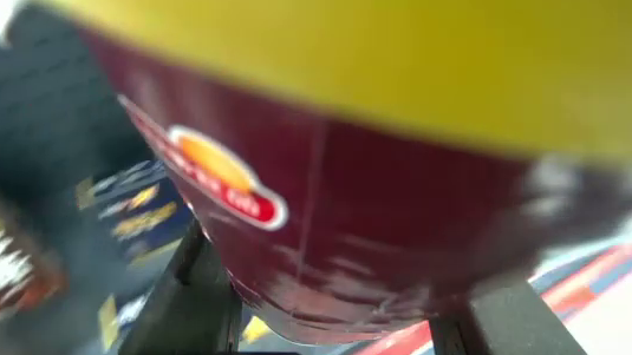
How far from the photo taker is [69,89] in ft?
1.199

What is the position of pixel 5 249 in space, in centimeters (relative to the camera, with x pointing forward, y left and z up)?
(32.6, 27.1, -6.3)

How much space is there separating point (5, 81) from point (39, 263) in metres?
0.168

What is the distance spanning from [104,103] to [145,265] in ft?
0.581

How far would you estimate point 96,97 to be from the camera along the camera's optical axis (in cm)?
38.5

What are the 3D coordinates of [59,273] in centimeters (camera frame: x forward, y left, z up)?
(39.0, 26.5, -9.9)

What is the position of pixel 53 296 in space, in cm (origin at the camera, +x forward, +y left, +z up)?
(38.8, 27.1, -12.3)

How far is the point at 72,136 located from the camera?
0.395 meters

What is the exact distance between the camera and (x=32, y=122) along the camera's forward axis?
0.365 m

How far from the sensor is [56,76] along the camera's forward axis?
1.156 feet

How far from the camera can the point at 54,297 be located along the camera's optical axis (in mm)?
387

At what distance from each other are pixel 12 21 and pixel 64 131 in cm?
11.2

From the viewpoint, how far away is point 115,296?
15.38 inches

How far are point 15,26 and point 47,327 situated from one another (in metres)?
0.277

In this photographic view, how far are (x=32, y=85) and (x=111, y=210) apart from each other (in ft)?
0.437

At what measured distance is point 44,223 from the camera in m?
0.429

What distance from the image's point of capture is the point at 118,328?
14.49 inches

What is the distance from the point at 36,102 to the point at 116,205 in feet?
0.402
